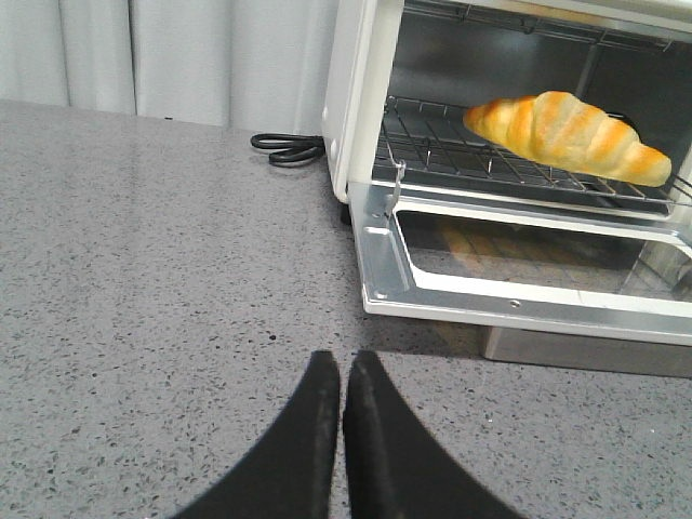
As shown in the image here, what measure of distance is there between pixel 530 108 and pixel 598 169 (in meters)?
0.07

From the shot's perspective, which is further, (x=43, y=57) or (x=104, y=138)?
(x=43, y=57)

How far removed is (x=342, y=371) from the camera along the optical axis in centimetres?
27.2

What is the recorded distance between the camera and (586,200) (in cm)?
44.7

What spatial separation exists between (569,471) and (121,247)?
0.946 feet

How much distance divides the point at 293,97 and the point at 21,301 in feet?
1.40

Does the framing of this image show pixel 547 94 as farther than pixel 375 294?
Yes

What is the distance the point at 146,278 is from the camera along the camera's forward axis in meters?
0.32

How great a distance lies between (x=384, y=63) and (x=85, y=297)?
24.0cm

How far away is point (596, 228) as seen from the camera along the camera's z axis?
0.41 metres

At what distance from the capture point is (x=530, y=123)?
39.8 cm

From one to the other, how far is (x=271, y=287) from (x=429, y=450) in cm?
26.8

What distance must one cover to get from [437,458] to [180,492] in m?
0.16

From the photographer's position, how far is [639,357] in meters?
0.30

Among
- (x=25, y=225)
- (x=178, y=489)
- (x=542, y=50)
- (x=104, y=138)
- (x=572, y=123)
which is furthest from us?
(x=542, y=50)

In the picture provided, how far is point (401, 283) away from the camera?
0.29 metres

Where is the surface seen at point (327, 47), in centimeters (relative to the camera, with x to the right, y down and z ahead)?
(-2.3, -21.5, 60.6)

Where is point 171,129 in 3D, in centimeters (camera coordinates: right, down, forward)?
(-19.9, -12.1, 60.4)

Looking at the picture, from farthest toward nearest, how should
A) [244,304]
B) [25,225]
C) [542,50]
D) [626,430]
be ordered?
1. [542,50]
2. [25,225]
3. [244,304]
4. [626,430]

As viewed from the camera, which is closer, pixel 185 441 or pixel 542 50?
pixel 185 441

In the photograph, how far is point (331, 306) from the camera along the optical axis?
326mm

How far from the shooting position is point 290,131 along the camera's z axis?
0.66 m

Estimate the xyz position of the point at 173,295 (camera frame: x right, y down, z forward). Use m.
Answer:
(-0.101, 0.035, 0.310)
